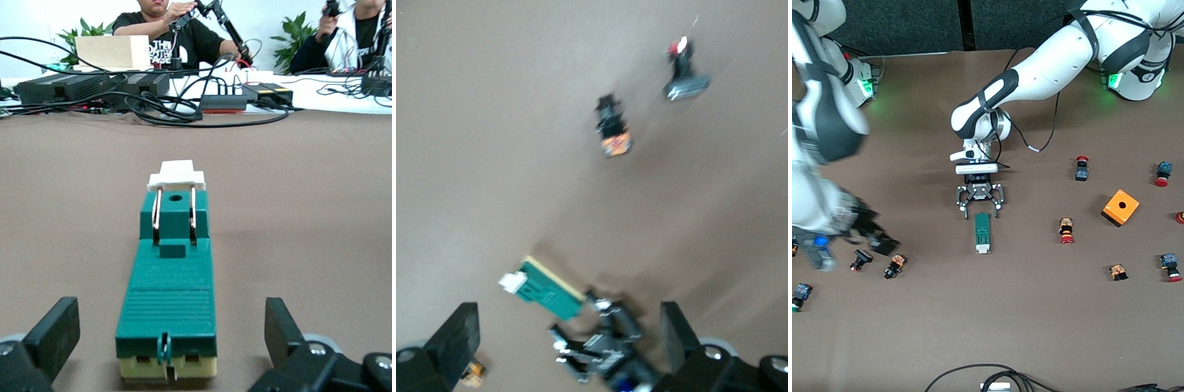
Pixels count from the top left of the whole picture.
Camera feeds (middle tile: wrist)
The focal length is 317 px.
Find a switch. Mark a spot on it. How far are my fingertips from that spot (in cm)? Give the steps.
Where the fingertips would meet: at (568, 312), depth ≈ 16.4 cm
Switch: at (542, 288), depth ≈ 48.3 cm
Ahead = object depth − fingertip depth = 48.3 − 16.4 = 31.9 cm
Right of the fingertips ≈ -6.0 cm
Down from the fingertips ≈ 8.0 cm
Total distance = √(ahead² + right² + down²) = √(31.9² + (-6.0)² + 8.0²) = 33.4 cm
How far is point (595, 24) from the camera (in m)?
0.389
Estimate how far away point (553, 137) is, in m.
0.442
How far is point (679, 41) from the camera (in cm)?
37.5
